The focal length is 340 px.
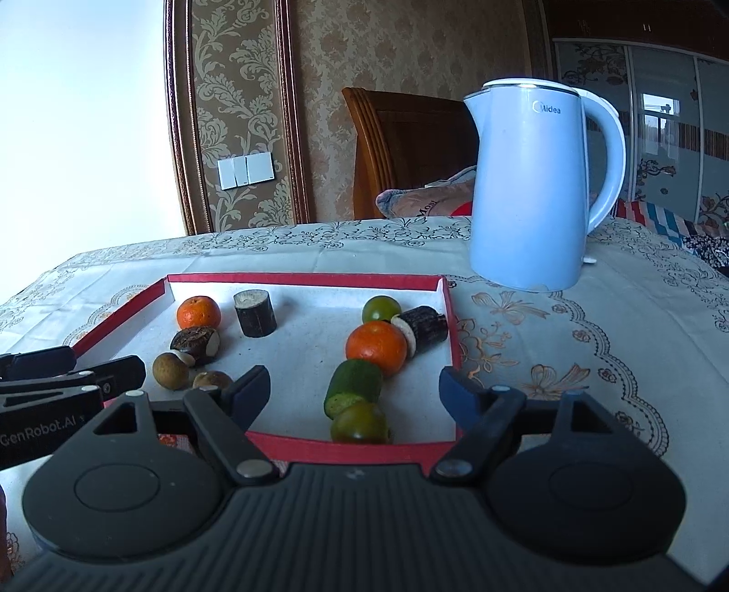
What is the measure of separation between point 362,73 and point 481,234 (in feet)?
3.651

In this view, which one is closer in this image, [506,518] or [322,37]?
[506,518]

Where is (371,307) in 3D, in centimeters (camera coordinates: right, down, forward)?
(1.4, 1.6, 27.6)

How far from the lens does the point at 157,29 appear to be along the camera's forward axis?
0.621 metres

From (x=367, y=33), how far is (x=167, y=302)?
4.307 feet

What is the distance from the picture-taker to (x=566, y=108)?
0.263m

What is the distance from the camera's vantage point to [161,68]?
0.678 metres

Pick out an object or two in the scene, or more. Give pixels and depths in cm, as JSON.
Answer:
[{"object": "pale blue kettle", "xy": [531, 196], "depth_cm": 31.3}, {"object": "green round fruit", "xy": [381, 310], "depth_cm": 27.1}, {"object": "olive fruit", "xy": [360, 424], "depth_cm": 16.4}]

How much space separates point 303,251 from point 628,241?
566 mm

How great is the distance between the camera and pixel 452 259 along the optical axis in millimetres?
430

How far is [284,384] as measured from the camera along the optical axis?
9.36 inches

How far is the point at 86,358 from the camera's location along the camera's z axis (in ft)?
0.794

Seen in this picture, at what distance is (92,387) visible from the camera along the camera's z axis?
112 millimetres

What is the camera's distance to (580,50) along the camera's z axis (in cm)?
217.8

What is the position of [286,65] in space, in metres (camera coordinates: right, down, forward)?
(-0.215, -0.712, 0.904)

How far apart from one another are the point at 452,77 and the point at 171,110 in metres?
1.408

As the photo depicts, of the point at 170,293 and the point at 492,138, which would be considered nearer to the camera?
the point at 492,138

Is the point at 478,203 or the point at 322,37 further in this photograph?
the point at 322,37
